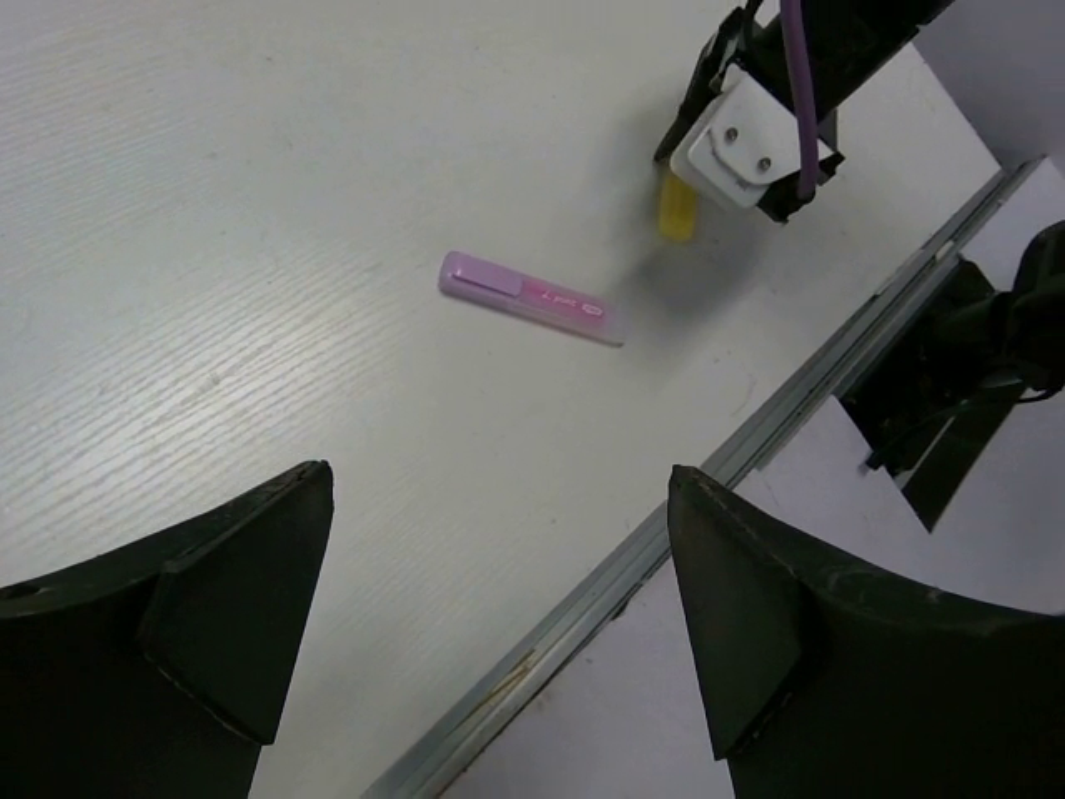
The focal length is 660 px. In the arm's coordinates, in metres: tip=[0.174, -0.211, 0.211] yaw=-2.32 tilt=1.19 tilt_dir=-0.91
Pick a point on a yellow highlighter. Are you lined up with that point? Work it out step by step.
Yellow highlighter: at (678, 200)
Spot straight below the gripper: (366, 539)
Error right in the picture ≈ 0.183 m
Error up in the picture ≈ 0.222 m
Picture right, in the arm's axes = (cos(yaw), sin(yaw)) = (cos(-2.32), sin(-2.32)) = (-0.681, -0.732)
Picture up, in the arm's axes = (-sin(yaw), cos(yaw)) = (0.732, -0.681)
Move = error right · picture right + error up · picture up = 0.183 · (-0.681, -0.732) + 0.222 · (0.732, -0.681) = (0.038, -0.285) m
Goal = tip + move = (0.174, -0.211) + (0.038, -0.285) = (0.212, -0.496) m
Length of the move = √(0.038² + (-0.285)²) = 0.288 m
Lined up (within 0.02 m)? 0.288 ≥ 0.02, so no
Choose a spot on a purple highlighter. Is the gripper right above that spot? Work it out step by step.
Purple highlighter: at (471, 278)
Spot straight below the gripper: (366, 539)
Error right in the picture ≈ 0.045 m
Error up in the picture ≈ 0.142 m
Picture right, in the arm's axes = (cos(yaw), sin(yaw)) = (cos(-2.32), sin(-2.32)) = (-0.681, -0.732)
Picture up, in the arm's axes = (-sin(yaw), cos(yaw)) = (0.732, -0.681)
Move = error right · picture right + error up · picture up = 0.045 · (-0.681, -0.732) + 0.142 · (0.732, -0.681) = (0.073, -0.130) m
Goal = tip + move = (0.174, -0.211) + (0.073, -0.130) = (0.247, -0.341) m
Length of the move = √(0.073² + (-0.130)²) = 0.149 m
Lined up (within 0.02 m)? 0.149 ≥ 0.02, so no
